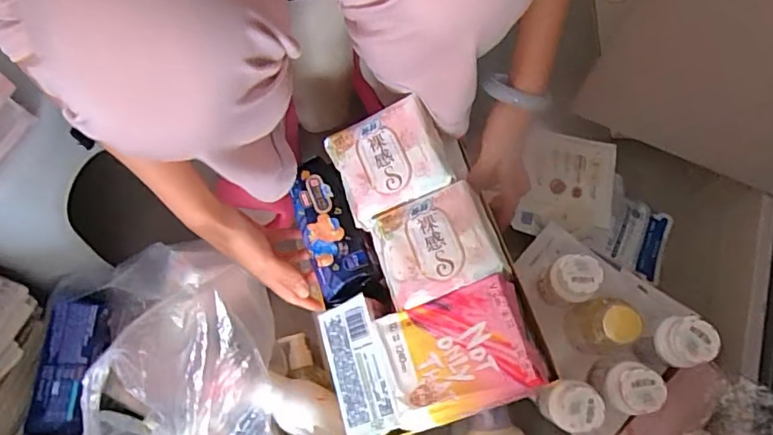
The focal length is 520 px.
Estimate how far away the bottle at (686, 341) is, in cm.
51.6
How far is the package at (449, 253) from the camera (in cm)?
49.3
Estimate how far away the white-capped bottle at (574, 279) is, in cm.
56.4
